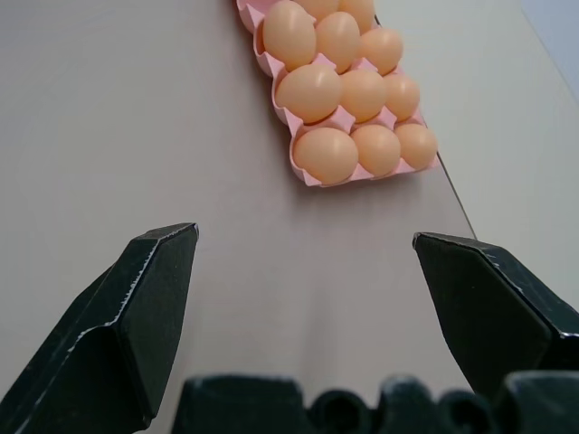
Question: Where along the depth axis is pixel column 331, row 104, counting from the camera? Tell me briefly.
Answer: Pixel column 331, row 104 is at a depth of 255 mm.

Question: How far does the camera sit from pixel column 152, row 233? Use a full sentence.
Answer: Pixel column 152, row 233 lies at roughly 86 mm from the camera.

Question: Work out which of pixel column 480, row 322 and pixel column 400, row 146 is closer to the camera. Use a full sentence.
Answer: Weighing pixel column 480, row 322 against pixel column 400, row 146 for camera distance, the nearer is pixel column 480, row 322.

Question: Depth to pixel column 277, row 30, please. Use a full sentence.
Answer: Measured from the camera, pixel column 277, row 30 is 258 mm away.

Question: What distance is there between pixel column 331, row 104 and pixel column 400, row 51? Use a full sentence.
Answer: The straight-line distance between pixel column 331, row 104 and pixel column 400, row 51 is 110 mm.

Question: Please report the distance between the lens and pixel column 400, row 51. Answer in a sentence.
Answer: The distance between the camera and pixel column 400, row 51 comes out to 312 mm.

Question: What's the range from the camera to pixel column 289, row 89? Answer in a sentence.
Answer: The distance between the camera and pixel column 289, row 89 comes out to 250 mm.

